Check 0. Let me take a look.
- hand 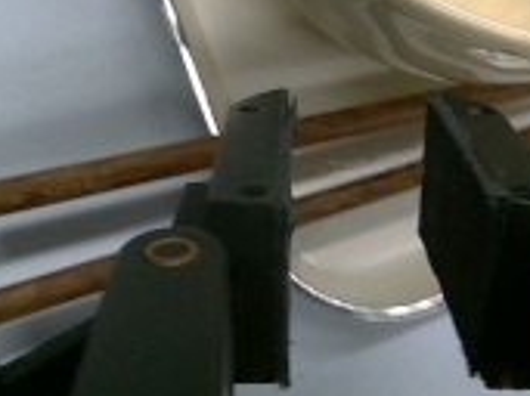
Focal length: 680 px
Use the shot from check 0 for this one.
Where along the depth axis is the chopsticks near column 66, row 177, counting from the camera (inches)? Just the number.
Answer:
5.7
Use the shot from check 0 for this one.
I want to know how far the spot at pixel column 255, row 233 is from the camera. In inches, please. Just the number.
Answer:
3.1
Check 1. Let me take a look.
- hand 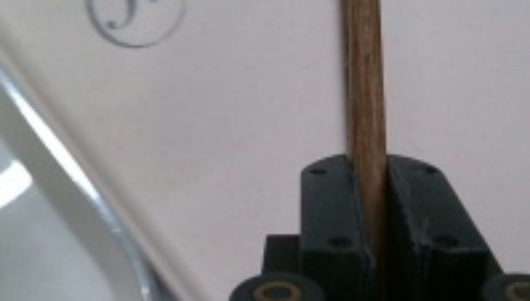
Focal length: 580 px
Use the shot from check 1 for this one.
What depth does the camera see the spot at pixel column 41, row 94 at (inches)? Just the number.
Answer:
6.6
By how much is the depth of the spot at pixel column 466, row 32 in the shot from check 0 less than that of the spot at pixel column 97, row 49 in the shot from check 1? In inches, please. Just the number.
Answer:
3.1
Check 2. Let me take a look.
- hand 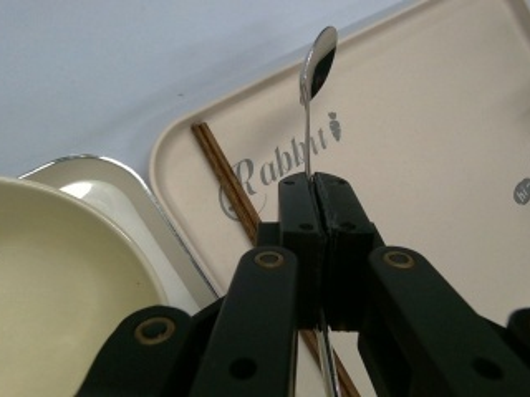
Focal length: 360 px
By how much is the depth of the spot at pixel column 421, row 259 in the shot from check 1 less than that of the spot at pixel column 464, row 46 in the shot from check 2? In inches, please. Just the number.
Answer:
9.0
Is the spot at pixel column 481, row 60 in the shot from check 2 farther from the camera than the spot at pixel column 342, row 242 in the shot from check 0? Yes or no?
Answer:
yes
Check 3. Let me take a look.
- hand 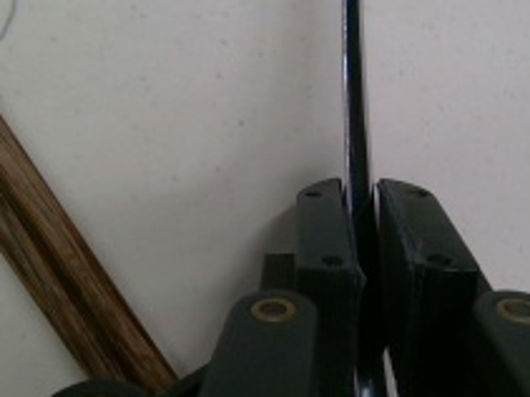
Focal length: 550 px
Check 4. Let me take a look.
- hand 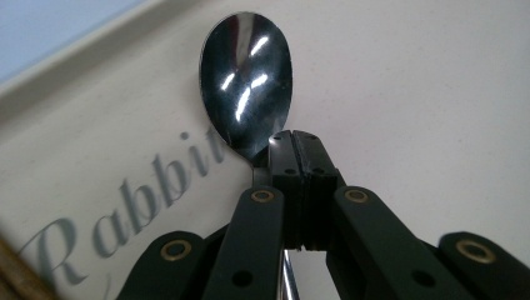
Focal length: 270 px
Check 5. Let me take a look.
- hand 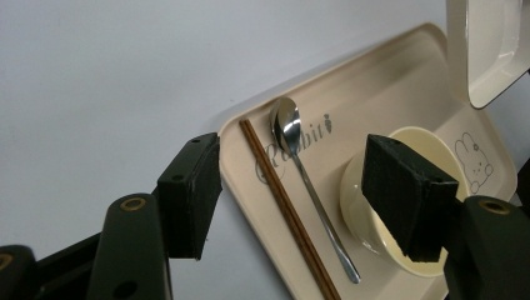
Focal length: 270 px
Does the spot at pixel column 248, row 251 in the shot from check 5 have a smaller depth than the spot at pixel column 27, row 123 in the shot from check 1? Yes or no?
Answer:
no
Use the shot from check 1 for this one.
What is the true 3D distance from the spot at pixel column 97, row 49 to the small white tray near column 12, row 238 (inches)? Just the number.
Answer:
2.3
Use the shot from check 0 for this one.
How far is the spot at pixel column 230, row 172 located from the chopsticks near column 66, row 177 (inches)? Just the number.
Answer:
2.8
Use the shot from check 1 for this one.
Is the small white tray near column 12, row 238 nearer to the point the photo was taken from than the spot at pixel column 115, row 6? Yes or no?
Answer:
yes
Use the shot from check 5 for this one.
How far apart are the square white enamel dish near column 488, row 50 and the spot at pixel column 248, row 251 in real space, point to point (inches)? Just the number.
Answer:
12.3
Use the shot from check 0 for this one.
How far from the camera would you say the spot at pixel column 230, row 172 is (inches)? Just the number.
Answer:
3.3
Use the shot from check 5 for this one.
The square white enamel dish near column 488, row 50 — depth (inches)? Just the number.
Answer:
11.0
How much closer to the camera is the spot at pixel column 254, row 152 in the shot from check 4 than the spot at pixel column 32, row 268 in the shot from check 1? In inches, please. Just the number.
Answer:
2.4
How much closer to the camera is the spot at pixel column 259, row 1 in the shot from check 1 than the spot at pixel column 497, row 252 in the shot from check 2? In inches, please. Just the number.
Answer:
3.4
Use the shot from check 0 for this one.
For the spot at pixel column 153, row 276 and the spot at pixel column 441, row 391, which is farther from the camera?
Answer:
spot at pixel column 441, row 391
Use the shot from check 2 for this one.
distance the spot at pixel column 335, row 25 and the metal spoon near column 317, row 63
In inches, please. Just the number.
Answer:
3.8
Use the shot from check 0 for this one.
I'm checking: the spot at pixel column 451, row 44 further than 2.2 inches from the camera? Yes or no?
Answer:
yes
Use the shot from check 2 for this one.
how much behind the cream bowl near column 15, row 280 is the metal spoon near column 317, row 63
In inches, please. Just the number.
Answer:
1.0
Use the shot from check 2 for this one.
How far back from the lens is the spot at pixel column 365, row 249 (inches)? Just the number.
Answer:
3.3
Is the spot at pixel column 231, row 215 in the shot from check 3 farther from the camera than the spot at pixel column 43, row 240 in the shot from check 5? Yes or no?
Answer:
no
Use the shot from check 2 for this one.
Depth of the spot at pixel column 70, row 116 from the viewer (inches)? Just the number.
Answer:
7.4
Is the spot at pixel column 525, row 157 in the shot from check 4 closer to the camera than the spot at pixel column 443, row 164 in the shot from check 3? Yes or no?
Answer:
no
